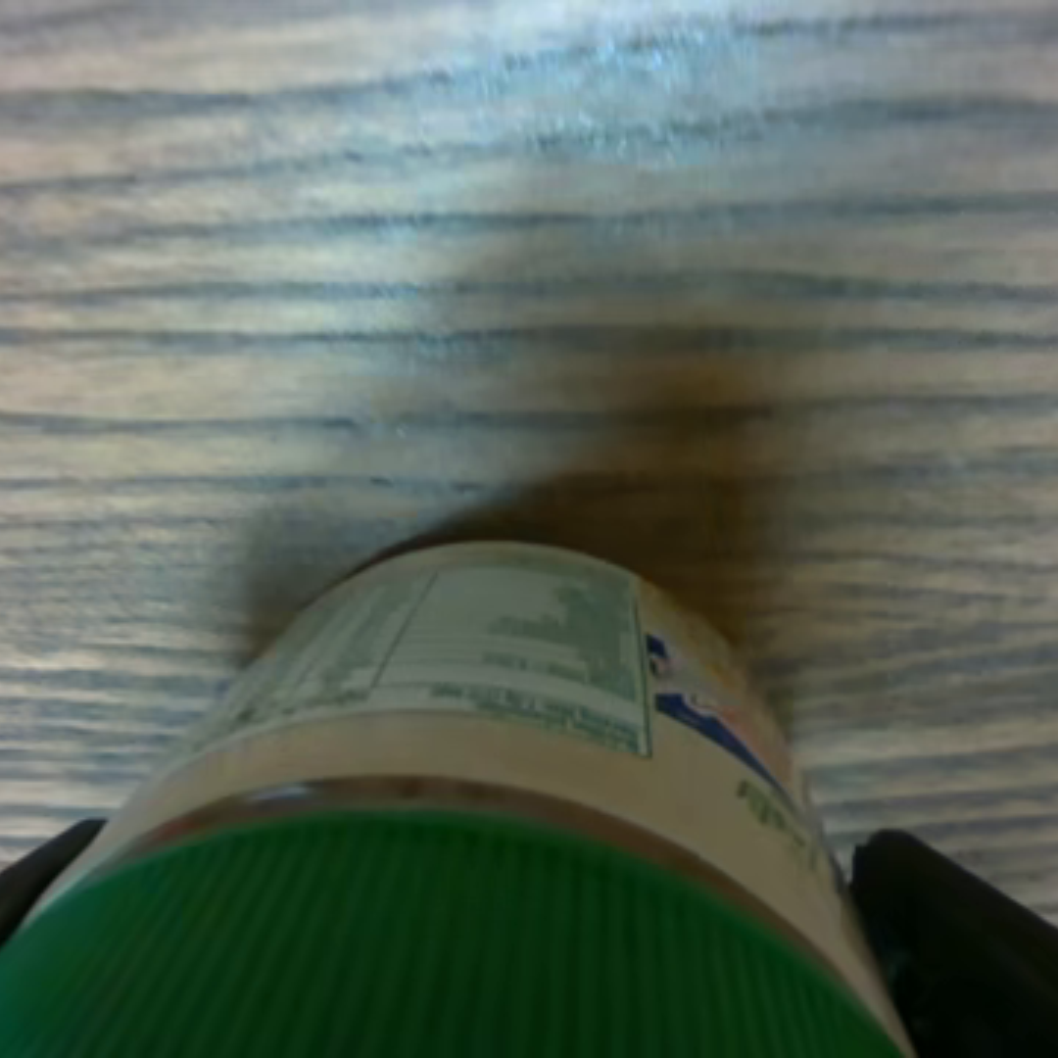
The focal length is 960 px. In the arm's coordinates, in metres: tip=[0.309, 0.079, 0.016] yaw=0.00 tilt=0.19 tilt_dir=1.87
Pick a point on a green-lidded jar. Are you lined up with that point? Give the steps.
Green-lidded jar: pixel (468, 850)
Going straight down, the gripper lands at: (513, 760)
Gap right in the image ≈ 0.000 m
Gap up in the image ≈ 0.023 m, ignoring height (the point only appears below the landing spot because of the viewpoint)
Image right, in the arm's axes = (cos(yaw), sin(yaw)) = (cos(0.00), sin(0.00)) = (1.000, 0.000)
Image up, in the arm's axes = (-sin(yaw), cos(yaw)) = (0.000, 1.000)
Move = gap right × image right + gap up × image up = 0.000 × (1.000, 0.000) + 0.023 × (0.000, 1.000) = (0.000, 0.023) m
New position = tip + move = (0.309, 0.079) + (0.000, 0.023) = (0.309, 0.102) m
Distance to move = √(0.000² + 0.023²) = 0.023 m
Lined up (within 0.02 m)? 0.023 ≥ 0.02, so no
